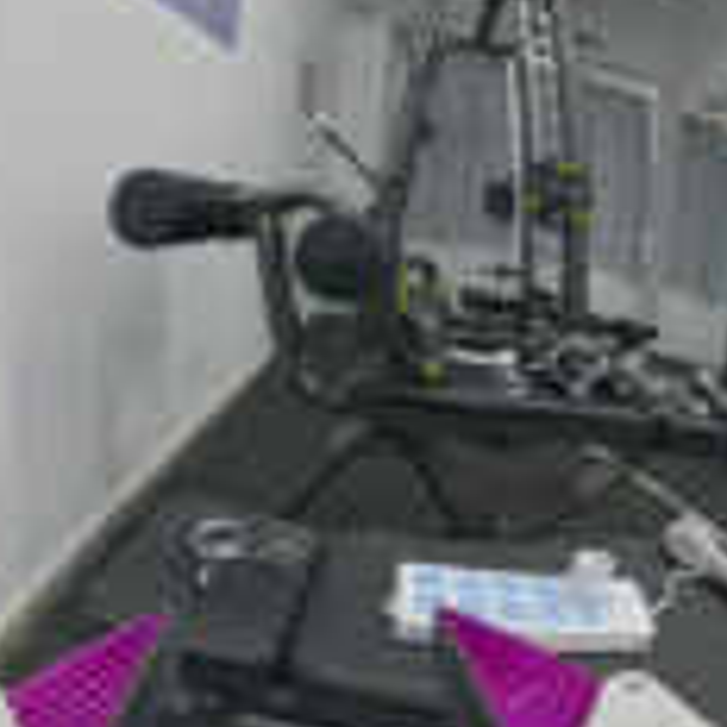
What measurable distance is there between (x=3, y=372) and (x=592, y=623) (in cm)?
102.3

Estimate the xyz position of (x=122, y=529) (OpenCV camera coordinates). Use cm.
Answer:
(-66.6, 45.6, 137.1)

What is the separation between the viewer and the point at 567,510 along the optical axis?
119.3 cm

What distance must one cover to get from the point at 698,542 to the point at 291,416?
1.85m

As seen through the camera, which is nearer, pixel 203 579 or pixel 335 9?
pixel 203 579

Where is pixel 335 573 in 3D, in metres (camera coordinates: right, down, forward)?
(-0.029, 0.238, 0.595)

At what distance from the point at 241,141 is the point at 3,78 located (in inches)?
53.09

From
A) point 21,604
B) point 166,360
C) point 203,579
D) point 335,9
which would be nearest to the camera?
point 203,579

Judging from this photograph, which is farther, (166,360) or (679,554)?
(166,360)

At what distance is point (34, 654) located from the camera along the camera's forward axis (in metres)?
0.89

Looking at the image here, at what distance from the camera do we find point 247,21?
5.799 ft

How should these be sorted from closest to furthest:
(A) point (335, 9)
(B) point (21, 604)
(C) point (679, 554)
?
(C) point (679, 554), (B) point (21, 604), (A) point (335, 9)

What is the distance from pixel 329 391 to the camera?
1.15 metres

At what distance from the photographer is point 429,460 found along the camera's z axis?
1209 millimetres

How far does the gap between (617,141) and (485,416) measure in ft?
14.25

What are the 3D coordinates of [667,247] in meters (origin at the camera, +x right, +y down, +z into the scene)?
(2.787, -1.101, 4.367)

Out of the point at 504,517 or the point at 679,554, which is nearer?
the point at 679,554

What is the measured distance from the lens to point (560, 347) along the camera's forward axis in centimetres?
122.8

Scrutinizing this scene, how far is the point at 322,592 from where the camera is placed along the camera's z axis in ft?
1.84

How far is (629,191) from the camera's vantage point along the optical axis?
434.2cm

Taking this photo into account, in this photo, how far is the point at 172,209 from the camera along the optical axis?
0.83 m

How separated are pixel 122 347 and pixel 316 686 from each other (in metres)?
1.13

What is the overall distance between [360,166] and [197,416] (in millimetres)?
1251
